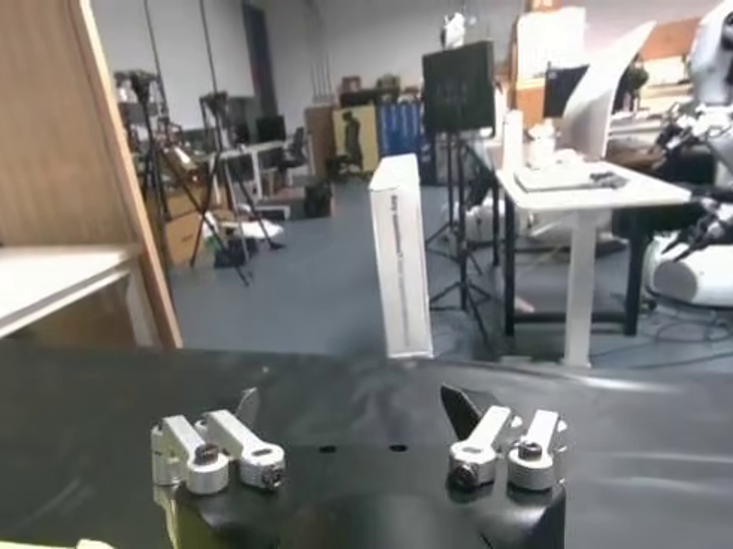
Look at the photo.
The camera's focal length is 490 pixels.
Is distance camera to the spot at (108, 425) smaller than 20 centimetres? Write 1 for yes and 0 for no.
0
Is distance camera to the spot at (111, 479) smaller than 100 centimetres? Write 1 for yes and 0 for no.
1
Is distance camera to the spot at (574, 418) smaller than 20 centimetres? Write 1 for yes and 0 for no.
0
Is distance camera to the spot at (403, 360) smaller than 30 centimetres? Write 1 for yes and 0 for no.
0
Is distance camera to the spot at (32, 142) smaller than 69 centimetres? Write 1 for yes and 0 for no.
0
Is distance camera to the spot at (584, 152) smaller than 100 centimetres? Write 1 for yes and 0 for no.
0
